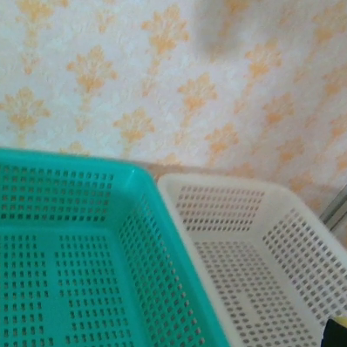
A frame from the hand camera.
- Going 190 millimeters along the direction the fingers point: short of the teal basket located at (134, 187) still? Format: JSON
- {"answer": true}
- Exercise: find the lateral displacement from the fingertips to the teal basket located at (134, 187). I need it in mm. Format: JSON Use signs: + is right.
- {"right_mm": -26}
